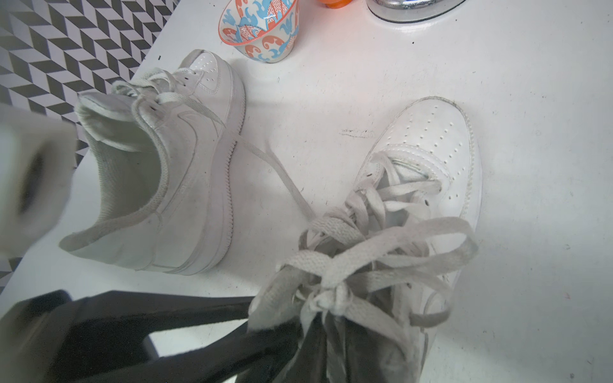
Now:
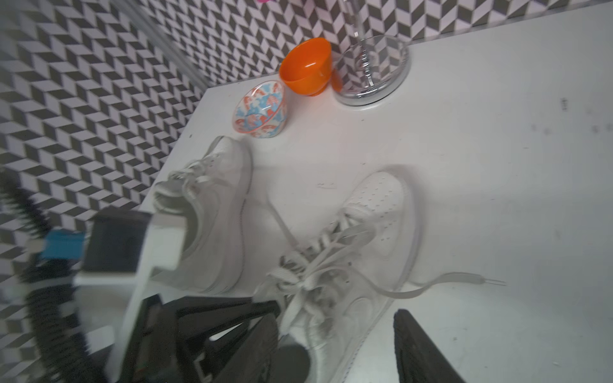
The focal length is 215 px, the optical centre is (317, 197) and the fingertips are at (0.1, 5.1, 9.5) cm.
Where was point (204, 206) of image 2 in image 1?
[170, 141]
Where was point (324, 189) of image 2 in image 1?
[352, 138]
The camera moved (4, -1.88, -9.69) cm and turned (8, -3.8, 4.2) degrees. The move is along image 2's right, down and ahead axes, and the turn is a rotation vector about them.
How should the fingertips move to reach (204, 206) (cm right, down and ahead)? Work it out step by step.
Match in image 1: (170, 141)
Lens distortion: small, but non-square pixels can throw off triangulation
Depth ~ 30.2 cm
Right of the camera ~ -16.0 cm
Down from the camera ~ 1.1 cm
From the fingertips = (right, down, depth) - fingertips = (-16.0, 1.1, 30.2) - (0.1, 5.1, 9.5) = (-16.1, -4.0, 20.7) cm
Would closing now pinch that exact spot? no
